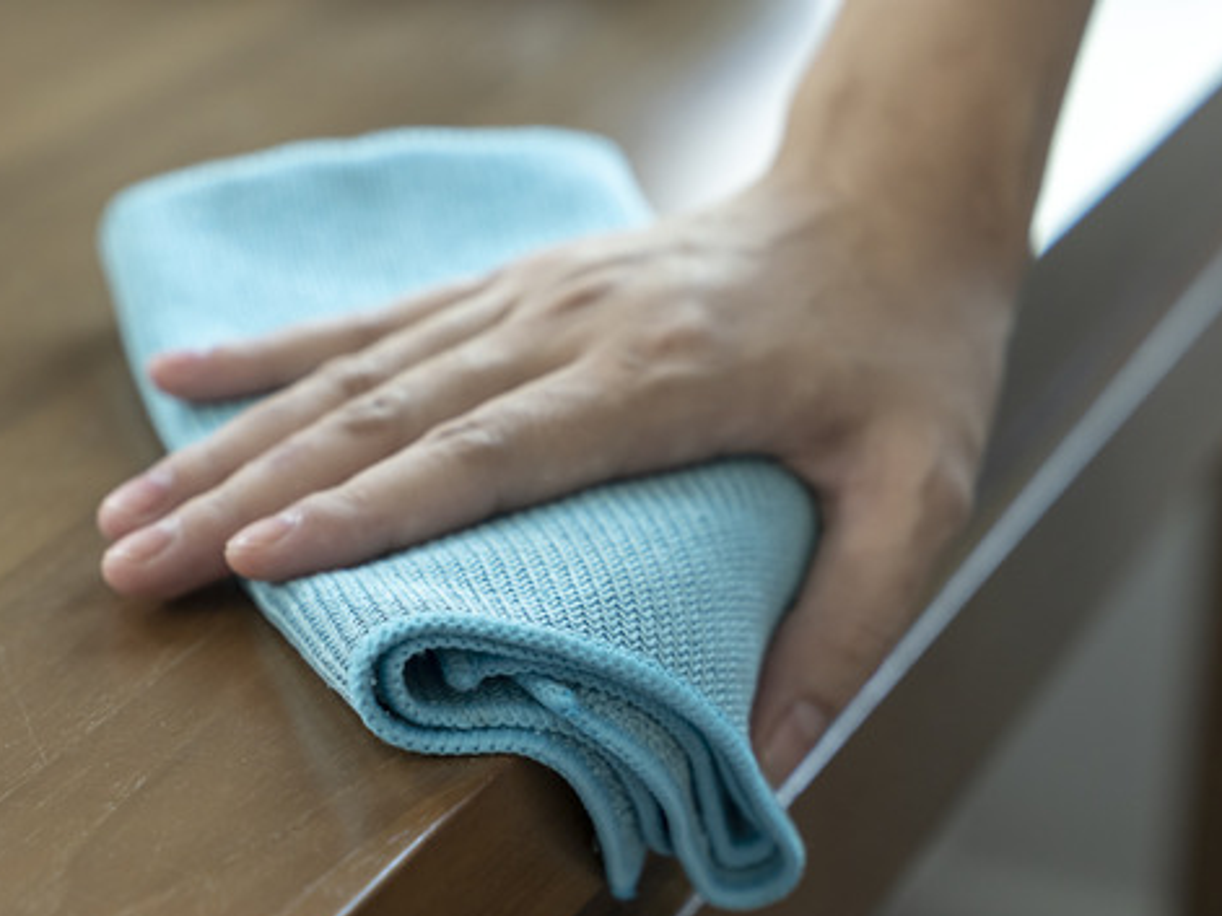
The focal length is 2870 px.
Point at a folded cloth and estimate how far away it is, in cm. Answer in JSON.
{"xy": [520, 587], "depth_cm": 55.7}
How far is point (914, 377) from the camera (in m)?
0.644
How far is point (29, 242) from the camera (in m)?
0.739
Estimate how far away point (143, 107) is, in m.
0.817
